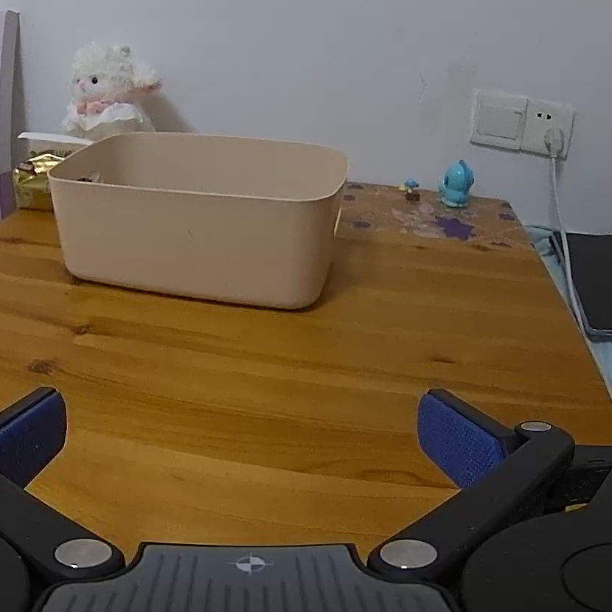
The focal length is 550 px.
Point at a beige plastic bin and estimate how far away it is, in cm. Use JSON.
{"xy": [200, 217], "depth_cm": 48.7}
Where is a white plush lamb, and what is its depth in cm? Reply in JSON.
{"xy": [108, 91], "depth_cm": 79.4}
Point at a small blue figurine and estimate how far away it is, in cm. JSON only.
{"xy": [456, 183], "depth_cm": 78.7}
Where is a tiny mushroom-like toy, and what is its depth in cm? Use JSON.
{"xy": [412, 187], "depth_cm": 82.5}
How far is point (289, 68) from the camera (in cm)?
83.4
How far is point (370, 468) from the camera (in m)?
0.35
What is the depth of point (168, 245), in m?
0.51
